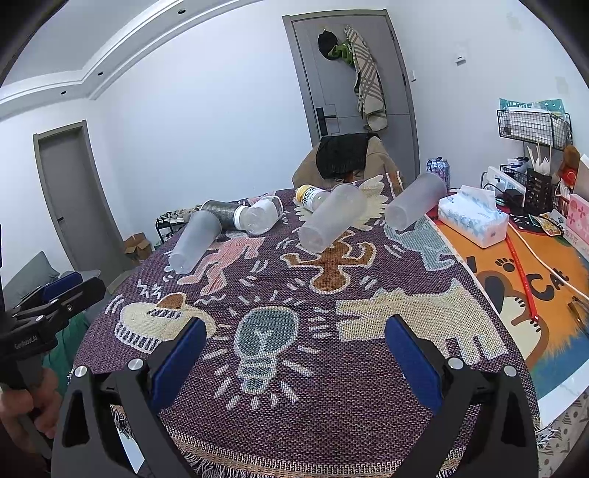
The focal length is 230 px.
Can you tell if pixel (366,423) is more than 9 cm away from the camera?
yes

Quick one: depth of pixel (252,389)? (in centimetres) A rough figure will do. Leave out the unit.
19

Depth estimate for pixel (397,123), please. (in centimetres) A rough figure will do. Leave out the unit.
149

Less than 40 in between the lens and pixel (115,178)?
no

